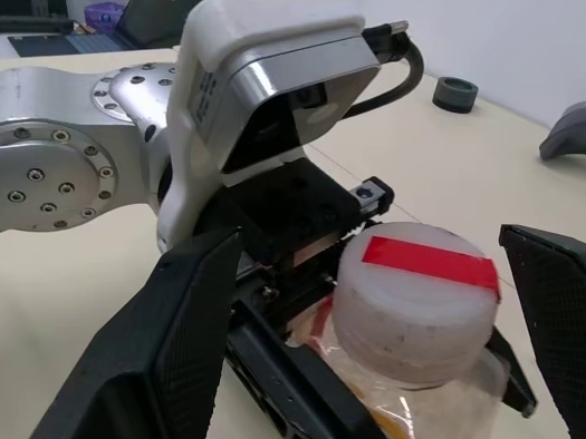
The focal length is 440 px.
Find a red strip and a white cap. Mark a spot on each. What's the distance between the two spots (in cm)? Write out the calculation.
Red strip: pixel (471, 270), depth ≈ 11.2 cm
White cap: pixel (414, 311), depth ≈ 10.1 cm
Offset across the image ≈ 1.8 cm
Depth offset = 11.2 − 10.1 = 1.1 cm
Total distance = √(offset across the image² + depth offset²) = √(1.8² + 1.1²) = 2.1 cm
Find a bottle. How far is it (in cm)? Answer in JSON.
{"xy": [402, 330], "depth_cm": 10.2}
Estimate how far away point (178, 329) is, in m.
0.063
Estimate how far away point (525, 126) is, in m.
0.681
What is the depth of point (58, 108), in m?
0.175
